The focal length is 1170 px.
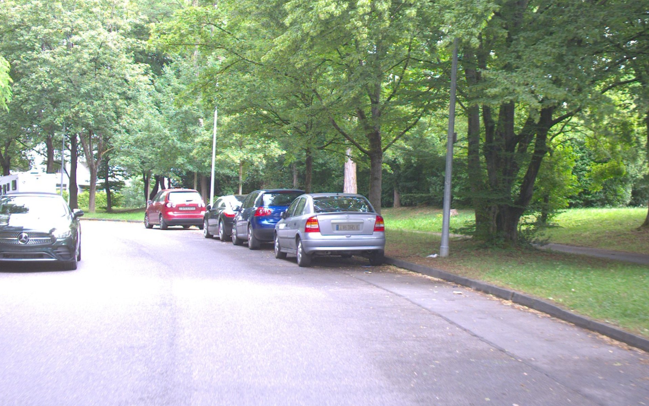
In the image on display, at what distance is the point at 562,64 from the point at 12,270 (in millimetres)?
10569

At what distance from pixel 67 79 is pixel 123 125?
452 centimetres

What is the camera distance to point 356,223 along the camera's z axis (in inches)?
875

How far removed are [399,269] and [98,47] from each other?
54.7 metres

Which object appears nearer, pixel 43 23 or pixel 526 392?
pixel 526 392

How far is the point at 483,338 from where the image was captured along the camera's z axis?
11.9 meters

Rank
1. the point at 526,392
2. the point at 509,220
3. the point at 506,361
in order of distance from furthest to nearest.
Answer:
the point at 509,220 > the point at 506,361 > the point at 526,392

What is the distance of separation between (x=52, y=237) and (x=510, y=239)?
30.1ft

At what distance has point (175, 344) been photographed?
36.7ft

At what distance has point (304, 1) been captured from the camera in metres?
19.4

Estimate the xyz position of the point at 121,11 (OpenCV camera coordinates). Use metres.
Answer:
(-13.50, -12.65, 77.85)

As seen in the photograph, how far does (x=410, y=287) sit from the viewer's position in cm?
1780

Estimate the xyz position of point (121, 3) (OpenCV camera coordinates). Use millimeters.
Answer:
(-12545, -12242, 72363)

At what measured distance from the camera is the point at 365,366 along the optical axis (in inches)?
399

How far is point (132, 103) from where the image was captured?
222ft

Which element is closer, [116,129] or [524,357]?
[524,357]

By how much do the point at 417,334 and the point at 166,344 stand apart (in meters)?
2.66

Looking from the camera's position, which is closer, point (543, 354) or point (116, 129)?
point (543, 354)

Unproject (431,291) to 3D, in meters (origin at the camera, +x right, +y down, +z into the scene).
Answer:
(1.57, 1.29, 17.19)

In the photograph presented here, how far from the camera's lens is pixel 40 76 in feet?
223

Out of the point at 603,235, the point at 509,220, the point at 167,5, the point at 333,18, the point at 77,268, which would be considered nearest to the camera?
the point at 333,18

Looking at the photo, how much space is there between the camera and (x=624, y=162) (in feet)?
126

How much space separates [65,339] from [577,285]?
7.07m
